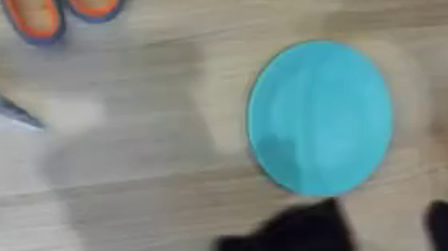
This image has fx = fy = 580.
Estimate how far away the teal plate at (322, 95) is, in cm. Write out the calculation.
Real size ≈ 11.2 cm
Edge pixels: (248, 118), (391, 118)
Size in the image = 391 − 248 = 143 px
Distance = focal length × real size ÷ size in the image = 580 × 11.2 ÷ 143 = 45.4 cm
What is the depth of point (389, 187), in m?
0.461
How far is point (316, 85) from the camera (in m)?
0.432
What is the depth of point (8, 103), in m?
0.382
